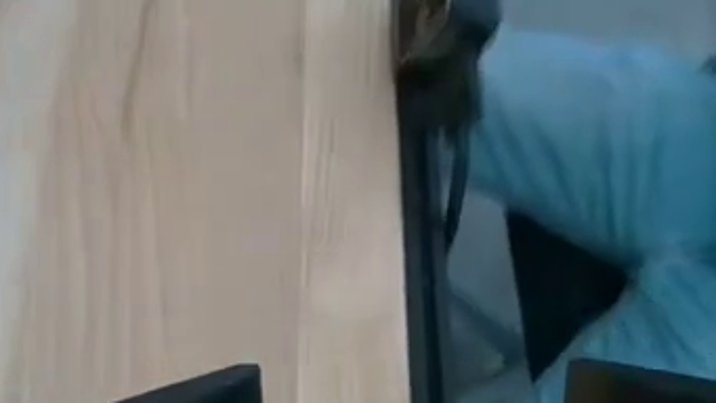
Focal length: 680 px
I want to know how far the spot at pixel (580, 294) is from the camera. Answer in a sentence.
The photo places the spot at pixel (580, 294) at a depth of 72.3 cm.
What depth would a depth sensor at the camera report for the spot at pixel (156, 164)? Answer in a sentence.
Measured from the camera, the spot at pixel (156, 164) is 24.8 cm away.
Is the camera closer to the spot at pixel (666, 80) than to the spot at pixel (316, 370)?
No
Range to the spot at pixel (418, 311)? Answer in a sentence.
Measured from the camera, the spot at pixel (418, 311) is 26.4 cm away.
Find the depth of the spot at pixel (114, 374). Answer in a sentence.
Seen from the camera, the spot at pixel (114, 374) lies at a depth of 20.9 cm.
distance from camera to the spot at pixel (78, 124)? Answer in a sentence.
From where the picture was taken, the spot at pixel (78, 124) is about 24.3 cm away.
